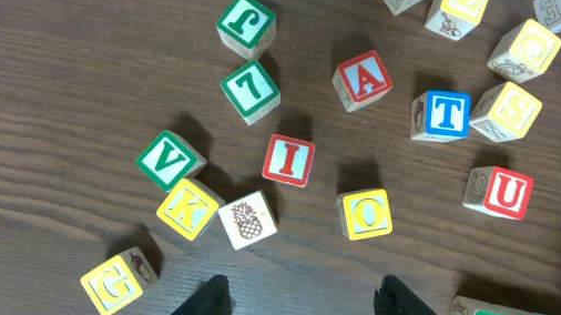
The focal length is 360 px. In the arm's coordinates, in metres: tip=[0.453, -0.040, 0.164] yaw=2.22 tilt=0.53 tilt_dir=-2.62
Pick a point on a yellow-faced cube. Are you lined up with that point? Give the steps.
Yellow-faced cube: at (363, 205)
Going straight down, the gripper lands at: (282, 231)
Gap right in the image ≈ 0.053 m
Gap up in the image ≈ 0.020 m
Image right, in the arm's axes = (cos(yaw), sin(yaw)) = (cos(2.22), sin(2.22)) = (-0.605, 0.797)
Image up, in the arm's axes = (-sin(yaw), cos(yaw)) = (-0.797, -0.605)
Move = gap right × image right + gap up × image up = 0.053 × (-0.605, 0.797) + 0.020 × (-0.797, -0.605) = (-0.048, 0.030) m
New position = tip + move = (0.453, -0.040) + (-0.048, 0.030) = (0.405, -0.010) m
Length of the move = √((-0.048)² + 0.030²) = 0.057 m
Lined up (within 0.02 m)? 0.057 ≥ 0.02, so no
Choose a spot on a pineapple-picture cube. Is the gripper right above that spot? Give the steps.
Pineapple-picture cube: at (245, 214)
Going straight down, the gripper lands at: (282, 231)
Gap right in the image ≈ -0.024 m
Gap up in the image ≈ 0.015 m
Image right, in the arm's axes = (cos(yaw), sin(yaw)) = (cos(2.22), sin(2.22)) = (-0.605, 0.797)
Image up, in the arm's axes = (-sin(yaw), cos(yaw)) = (-0.797, -0.605)
Move = gap right × image right + gap up × image up = -0.024 × (-0.605, 0.797) + 0.015 × (-0.797, -0.605) = (0.003, -0.028) m
New position = tip + move = (0.453, -0.040) + (0.003, -0.028) = (0.456, -0.068) m
Length of the move = √(0.003² + (-0.028)²) = 0.028 m
Lined up (within 0.02 m)? 0.028 ≥ 0.02, so no
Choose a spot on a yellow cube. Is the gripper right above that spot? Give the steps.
Yellow cube: at (509, 108)
Going straight down, the gripper lands at: (282, 231)
Gap right in the image ≈ 0.156 m
Gap up in the image ≈ 0.088 m
Image right, in the arm's axes = (cos(yaw), sin(yaw)) = (cos(2.22), sin(2.22)) = (-0.605, 0.797)
Image up, in the arm's axes = (-sin(yaw), cos(yaw)) = (-0.797, -0.605)
Move = gap right × image right + gap up × image up = 0.156 × (-0.605, 0.797) + 0.088 × (-0.797, -0.605) = (-0.165, 0.071) m
New position = tip + move = (0.453, -0.040) + (-0.165, 0.071) = (0.288, 0.031) m
Length of the move = √((-0.165)² + 0.071²) = 0.180 m
Lined up (within 0.02 m)? 0.180 ≥ 0.02, so no
